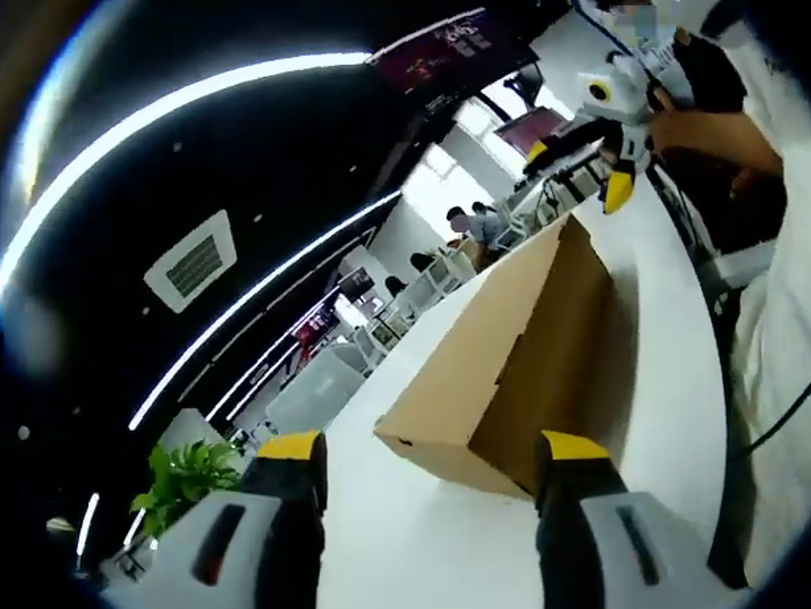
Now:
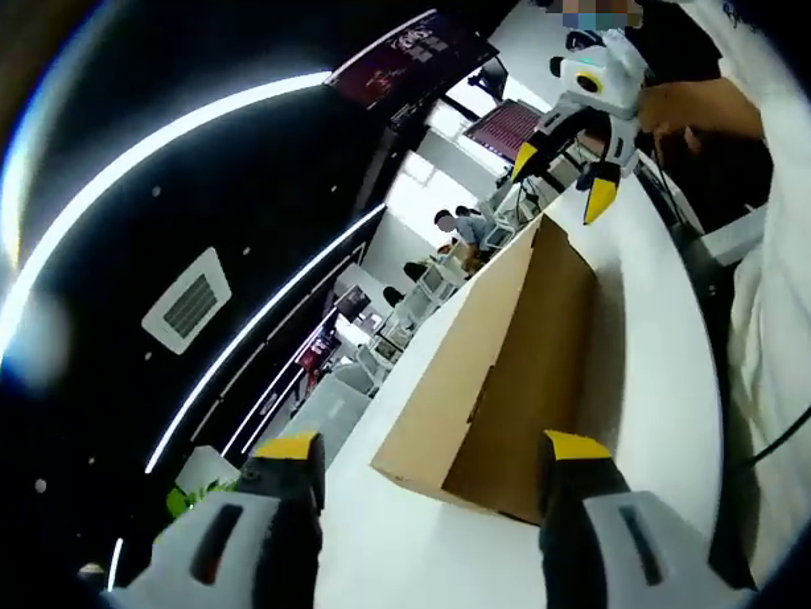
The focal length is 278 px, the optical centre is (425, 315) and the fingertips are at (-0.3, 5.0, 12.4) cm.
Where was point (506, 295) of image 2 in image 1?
[529, 281]
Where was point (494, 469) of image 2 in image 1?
[511, 440]
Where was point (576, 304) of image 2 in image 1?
[591, 303]
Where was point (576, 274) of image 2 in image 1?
[594, 274]
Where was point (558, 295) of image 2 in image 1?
[576, 291]
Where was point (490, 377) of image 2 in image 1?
[511, 357]
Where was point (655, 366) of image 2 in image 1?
[665, 367]
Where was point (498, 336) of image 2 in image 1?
[520, 319]
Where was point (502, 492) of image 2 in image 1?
[518, 464]
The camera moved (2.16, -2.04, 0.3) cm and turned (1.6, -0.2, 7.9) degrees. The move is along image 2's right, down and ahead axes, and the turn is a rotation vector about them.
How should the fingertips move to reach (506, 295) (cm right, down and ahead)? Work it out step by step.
Match in image 1: (529, 281)
Lens distortion: too large to triangulate
Depth by eye ≈ 23.9 cm
Right of the camera ≈ 7.2 cm
Down from the camera ≈ -1.8 cm
Offset = (right, down, depth) - fingertips = (7.2, -1.8, 23.9) - (-0.3, 5.0, 12.4) = (7.5, -6.8, 11.5) cm
Would the fingertips close on that exact spot? no
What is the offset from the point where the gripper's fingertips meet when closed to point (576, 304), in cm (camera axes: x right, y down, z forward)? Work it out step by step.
Match in image 1: (591, 303)
Lens distortion: too large to triangulate
Depth by eye ≈ 24.9 cm
Right of the camera ≈ 15.1 cm
Down from the camera ≈ -1.1 cm
Offset = (right, down, depth) - fingertips = (15.1, -1.1, 24.9) - (-0.3, 5.0, 12.4) = (15.4, -6.1, 12.5) cm
Would the fingertips close on that exact spot? no
